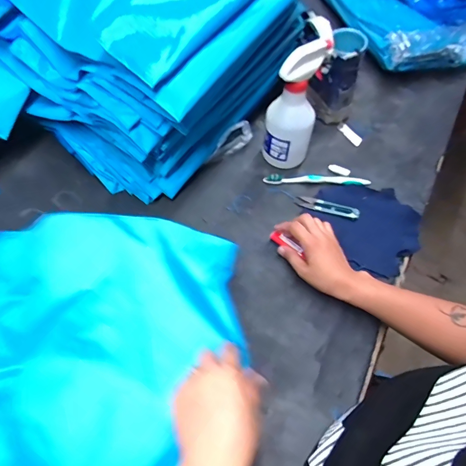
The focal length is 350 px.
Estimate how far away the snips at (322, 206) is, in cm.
57.0
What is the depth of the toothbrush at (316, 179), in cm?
59.6
